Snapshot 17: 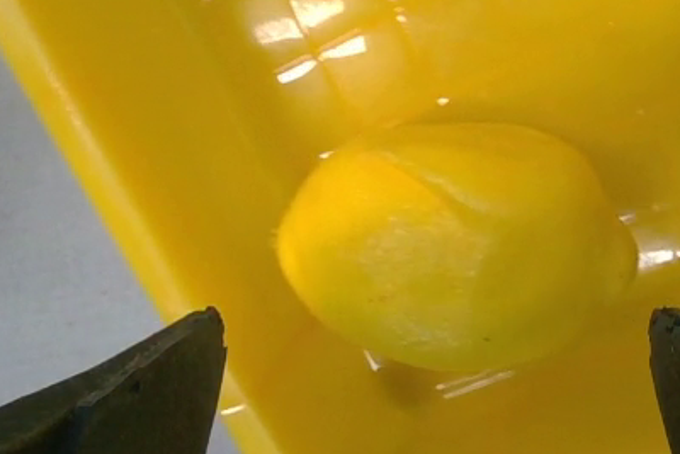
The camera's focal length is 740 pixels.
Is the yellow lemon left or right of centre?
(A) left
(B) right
B
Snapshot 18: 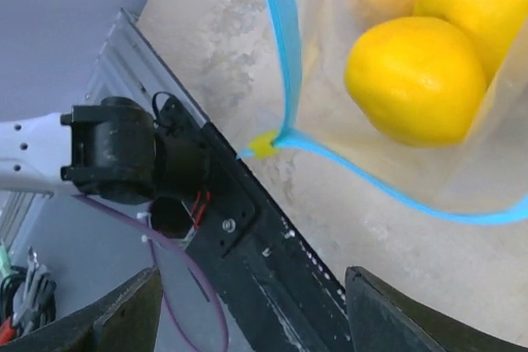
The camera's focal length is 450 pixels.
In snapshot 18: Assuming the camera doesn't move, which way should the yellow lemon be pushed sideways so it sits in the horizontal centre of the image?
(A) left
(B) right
A
